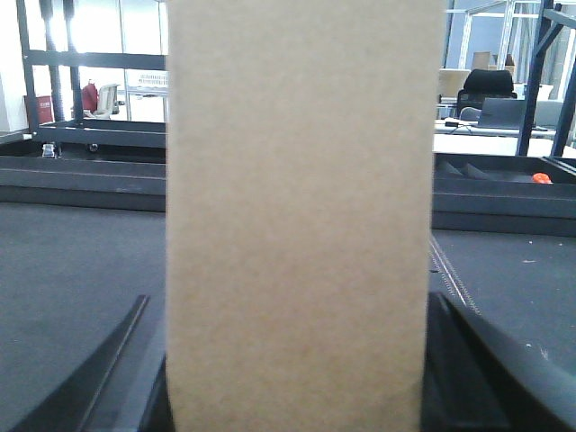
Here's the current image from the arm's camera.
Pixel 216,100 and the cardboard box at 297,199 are 1 inch apart.
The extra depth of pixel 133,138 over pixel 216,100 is 59 inches.
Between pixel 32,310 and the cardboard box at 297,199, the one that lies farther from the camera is pixel 32,310.
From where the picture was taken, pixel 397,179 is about 3 inches away.
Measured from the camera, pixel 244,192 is 3 inches away.
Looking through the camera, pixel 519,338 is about 23 inches away.
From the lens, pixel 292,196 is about 3 inches away.
